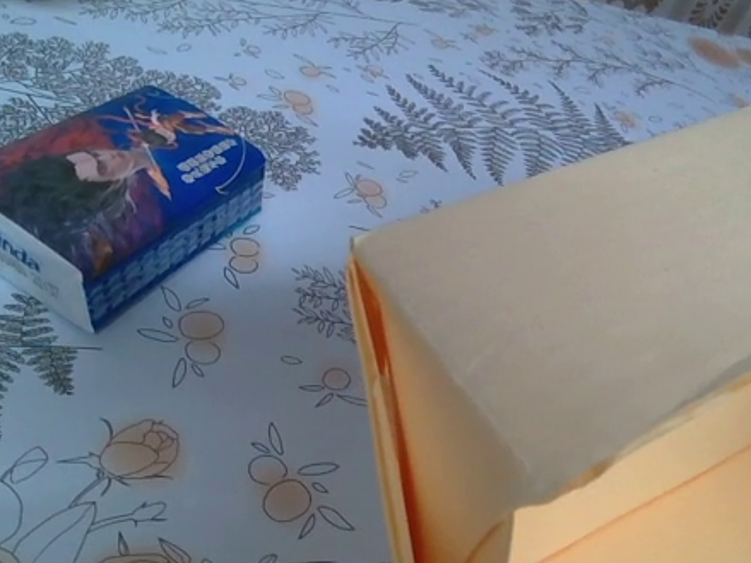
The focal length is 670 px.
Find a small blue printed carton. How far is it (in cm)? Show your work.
Location: (94, 204)
Edges: (56, 124), (167, 272)
Apparent span = √((167 - 56)² + (272 - 124)²) = 185 px
Physical span ≈ 5.3 cm
Depth = focal length · physical span / apparent span = 670 · 5.3 / 185 = 19.2 cm
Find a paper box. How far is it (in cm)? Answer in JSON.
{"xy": [733, 262], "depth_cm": 6.9}
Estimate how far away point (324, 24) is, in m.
0.330
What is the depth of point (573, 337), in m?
0.063
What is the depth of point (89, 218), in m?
0.172
